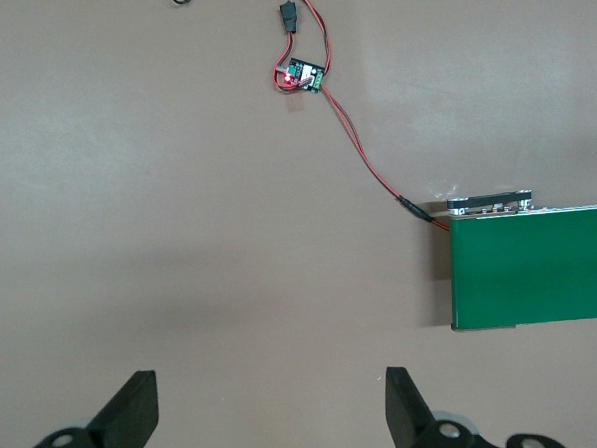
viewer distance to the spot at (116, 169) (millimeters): 562
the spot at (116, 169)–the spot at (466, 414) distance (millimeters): 654
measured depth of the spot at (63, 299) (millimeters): 590
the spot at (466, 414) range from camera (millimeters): 603
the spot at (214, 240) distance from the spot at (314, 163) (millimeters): 185
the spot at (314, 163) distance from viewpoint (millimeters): 556
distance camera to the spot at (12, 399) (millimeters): 614
